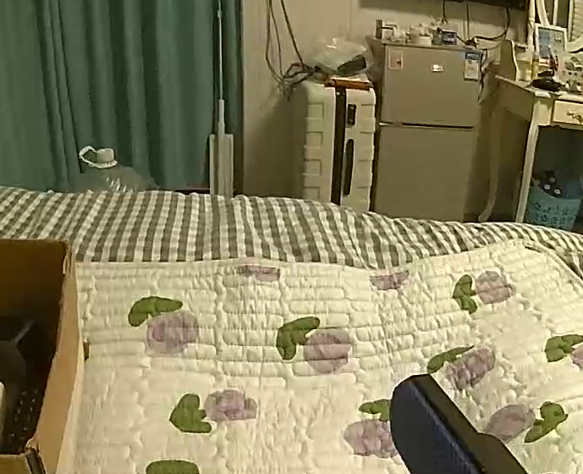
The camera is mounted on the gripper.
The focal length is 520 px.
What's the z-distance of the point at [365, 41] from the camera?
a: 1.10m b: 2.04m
b
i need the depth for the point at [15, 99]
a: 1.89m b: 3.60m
a
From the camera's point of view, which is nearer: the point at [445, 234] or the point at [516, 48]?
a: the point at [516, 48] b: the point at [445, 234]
b
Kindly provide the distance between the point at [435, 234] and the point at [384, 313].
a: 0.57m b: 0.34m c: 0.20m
c
